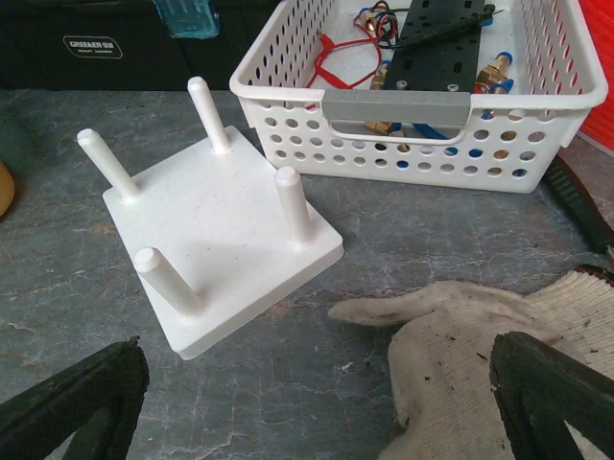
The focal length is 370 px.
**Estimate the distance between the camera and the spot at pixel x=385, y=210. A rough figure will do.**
about 10 inches

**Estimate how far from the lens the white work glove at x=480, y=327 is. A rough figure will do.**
about 7 inches

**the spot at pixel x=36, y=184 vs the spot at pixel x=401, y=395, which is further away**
the spot at pixel x=36, y=184

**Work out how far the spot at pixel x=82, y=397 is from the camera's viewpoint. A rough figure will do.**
about 3 inches

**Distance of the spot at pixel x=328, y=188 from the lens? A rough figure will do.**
about 11 inches

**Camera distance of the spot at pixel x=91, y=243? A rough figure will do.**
about 11 inches

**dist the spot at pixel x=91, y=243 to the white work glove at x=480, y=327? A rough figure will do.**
about 11 inches

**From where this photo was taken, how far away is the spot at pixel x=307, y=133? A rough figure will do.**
about 10 inches

